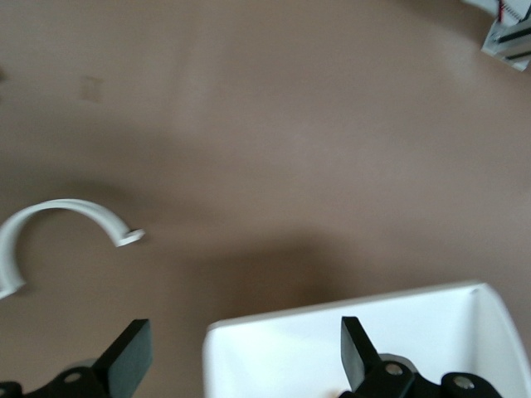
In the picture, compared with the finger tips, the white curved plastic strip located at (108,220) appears higher.
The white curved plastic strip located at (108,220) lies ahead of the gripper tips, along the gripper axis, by 26.3 cm.
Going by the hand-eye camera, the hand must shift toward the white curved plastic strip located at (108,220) up.
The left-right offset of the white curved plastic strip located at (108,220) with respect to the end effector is 20.3 cm left.
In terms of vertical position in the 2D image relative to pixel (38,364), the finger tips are further up.
